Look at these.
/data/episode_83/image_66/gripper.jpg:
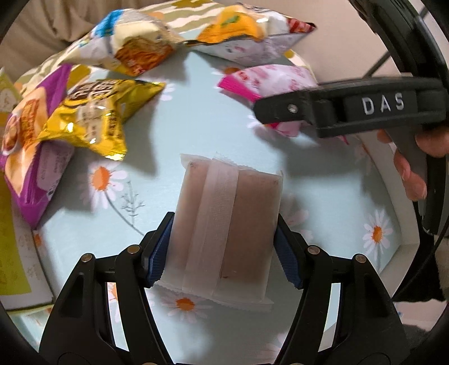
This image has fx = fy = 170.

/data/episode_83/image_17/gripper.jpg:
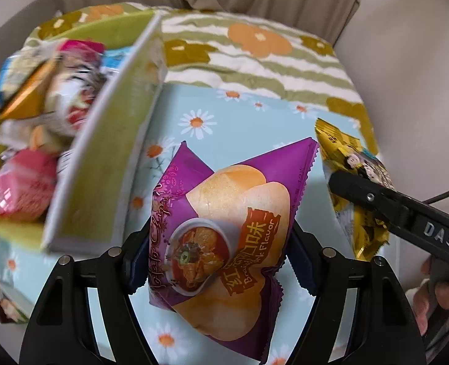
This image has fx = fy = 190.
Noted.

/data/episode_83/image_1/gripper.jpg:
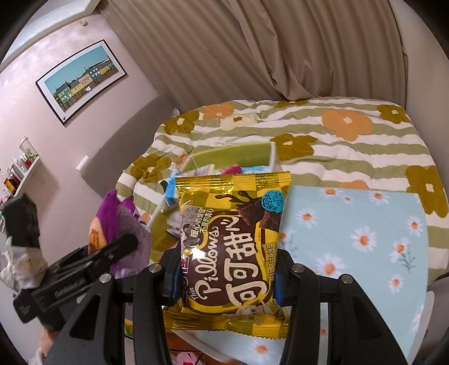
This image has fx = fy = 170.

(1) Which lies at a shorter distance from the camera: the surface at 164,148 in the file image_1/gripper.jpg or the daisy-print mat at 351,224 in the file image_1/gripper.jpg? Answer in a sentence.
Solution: Between the daisy-print mat at 351,224 in the file image_1/gripper.jpg and the surface at 164,148 in the file image_1/gripper.jpg, the nearer to the camera turns out to be the daisy-print mat at 351,224 in the file image_1/gripper.jpg.
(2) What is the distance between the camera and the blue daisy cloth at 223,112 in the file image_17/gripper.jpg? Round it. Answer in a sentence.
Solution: Measured from the camera, the blue daisy cloth at 223,112 in the file image_17/gripper.jpg is 11 inches away.
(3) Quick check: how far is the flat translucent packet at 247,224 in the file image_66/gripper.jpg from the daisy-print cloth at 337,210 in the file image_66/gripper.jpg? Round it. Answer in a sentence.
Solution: Taking depth into account, the flat translucent packet at 247,224 in the file image_66/gripper.jpg and the daisy-print cloth at 337,210 in the file image_66/gripper.jpg are 4 inches apart.
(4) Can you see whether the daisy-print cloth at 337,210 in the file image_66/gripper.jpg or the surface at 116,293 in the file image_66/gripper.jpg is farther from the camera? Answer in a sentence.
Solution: Of the two, the daisy-print cloth at 337,210 in the file image_66/gripper.jpg and the surface at 116,293 in the file image_66/gripper.jpg, the farther is the daisy-print cloth at 337,210 in the file image_66/gripper.jpg.
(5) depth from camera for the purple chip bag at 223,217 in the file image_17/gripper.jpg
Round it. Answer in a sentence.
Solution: Looking through the camera, the purple chip bag at 223,217 in the file image_17/gripper.jpg is about 3 inches away.
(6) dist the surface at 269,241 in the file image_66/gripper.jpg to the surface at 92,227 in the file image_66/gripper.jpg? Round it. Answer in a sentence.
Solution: From the surface at 269,241 in the file image_66/gripper.jpg to the surface at 92,227 in the file image_66/gripper.jpg it is 6 inches.
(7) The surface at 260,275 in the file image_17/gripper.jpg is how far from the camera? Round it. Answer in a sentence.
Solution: The surface at 260,275 in the file image_17/gripper.jpg has a depth from the camera of 3 inches.
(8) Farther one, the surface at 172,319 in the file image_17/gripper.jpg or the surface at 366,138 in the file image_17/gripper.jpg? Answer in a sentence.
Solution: Given the surface at 172,319 in the file image_17/gripper.jpg and the surface at 366,138 in the file image_17/gripper.jpg, the farther one from the lens is the surface at 366,138 in the file image_17/gripper.jpg.
